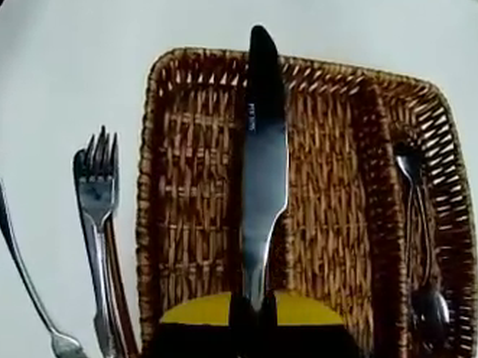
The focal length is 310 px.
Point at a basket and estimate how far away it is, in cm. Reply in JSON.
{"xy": [338, 250], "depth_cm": 22.0}
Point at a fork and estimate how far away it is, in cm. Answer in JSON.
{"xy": [68, 351], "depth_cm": 15.9}
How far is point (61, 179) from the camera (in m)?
0.201
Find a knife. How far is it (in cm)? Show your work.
Position in the image: (264, 95)
Endpoints: (243, 168), (287, 169)
Size in pixels = √((287 − 243)² + (169 − 168)²) = 44 px
Actual size ≈ 1.9 cm
Depth = focal length × actual size / size in pixels = 310 × 1.9 / 44 = 13.4 cm
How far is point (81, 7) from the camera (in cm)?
25.4
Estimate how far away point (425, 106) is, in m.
0.258
